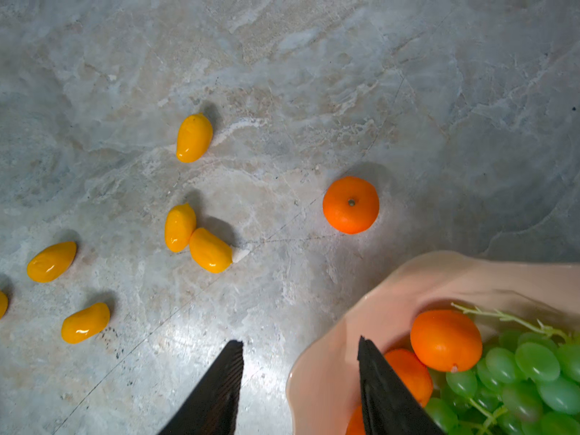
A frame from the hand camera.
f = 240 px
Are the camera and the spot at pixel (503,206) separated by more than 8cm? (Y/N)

Y

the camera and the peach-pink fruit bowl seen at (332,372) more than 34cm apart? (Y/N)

N

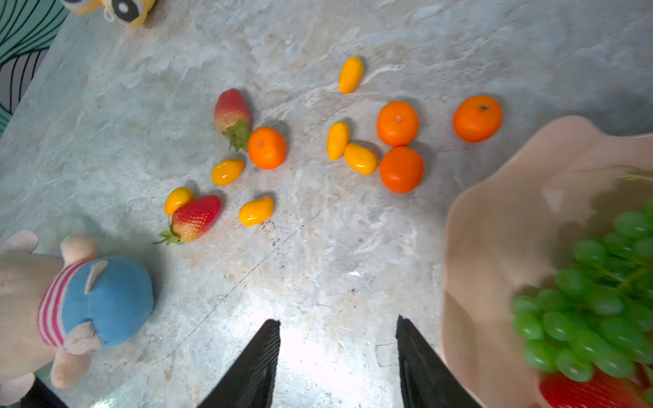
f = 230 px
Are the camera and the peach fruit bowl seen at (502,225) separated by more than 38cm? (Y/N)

N

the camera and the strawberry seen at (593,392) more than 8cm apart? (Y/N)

Y

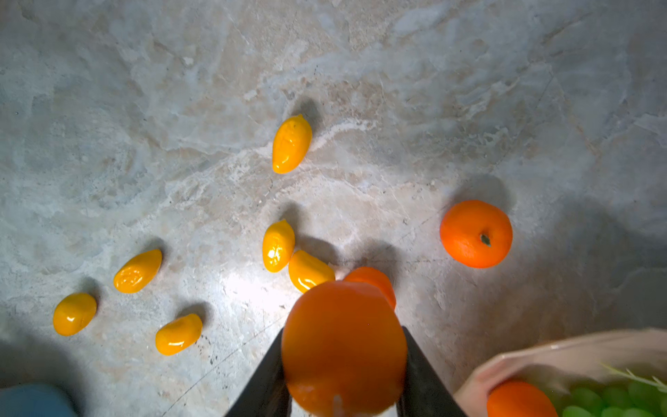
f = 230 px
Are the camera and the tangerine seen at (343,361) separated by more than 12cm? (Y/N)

N

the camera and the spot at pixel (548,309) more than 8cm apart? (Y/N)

Y

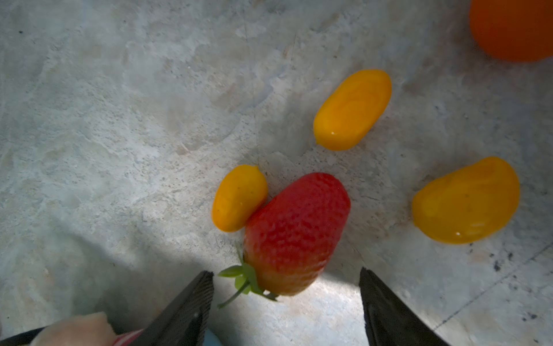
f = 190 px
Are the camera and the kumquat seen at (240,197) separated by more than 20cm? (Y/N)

N

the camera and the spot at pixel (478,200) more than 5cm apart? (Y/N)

Y

